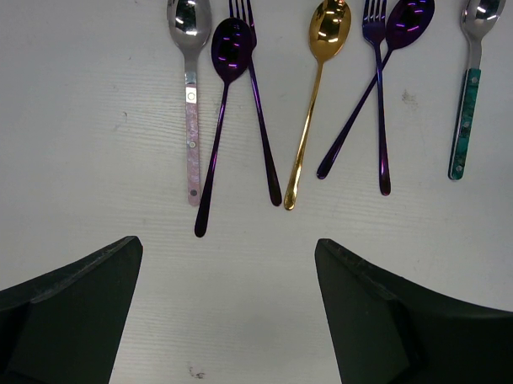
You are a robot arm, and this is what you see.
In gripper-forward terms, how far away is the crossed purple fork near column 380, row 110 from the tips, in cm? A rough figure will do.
around 21 cm
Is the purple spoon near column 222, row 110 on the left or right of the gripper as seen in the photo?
left
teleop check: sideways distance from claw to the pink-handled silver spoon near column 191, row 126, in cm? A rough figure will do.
left by 4 cm
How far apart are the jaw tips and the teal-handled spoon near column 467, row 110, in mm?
around 324 mm
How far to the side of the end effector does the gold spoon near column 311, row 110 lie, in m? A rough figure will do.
right by 0.08 m
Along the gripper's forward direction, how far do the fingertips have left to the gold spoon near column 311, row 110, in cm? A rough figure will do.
around 20 cm
